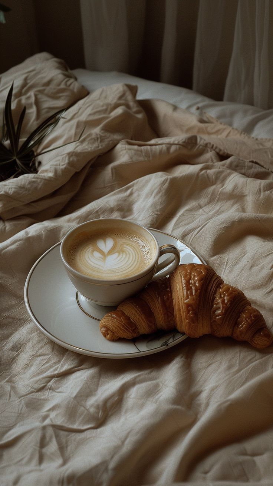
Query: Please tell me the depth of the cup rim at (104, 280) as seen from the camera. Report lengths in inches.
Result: 22.6 in.
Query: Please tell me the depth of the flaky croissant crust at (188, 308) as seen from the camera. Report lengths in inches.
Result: 22.3 in.
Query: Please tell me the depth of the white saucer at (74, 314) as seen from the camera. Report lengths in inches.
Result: 23.9 in.
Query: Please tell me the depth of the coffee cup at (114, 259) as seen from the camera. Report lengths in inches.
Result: 24.6 in.
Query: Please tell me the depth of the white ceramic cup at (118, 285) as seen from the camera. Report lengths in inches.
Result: 22.7 in.
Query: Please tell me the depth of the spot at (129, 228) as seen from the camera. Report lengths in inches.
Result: 25.8 in.
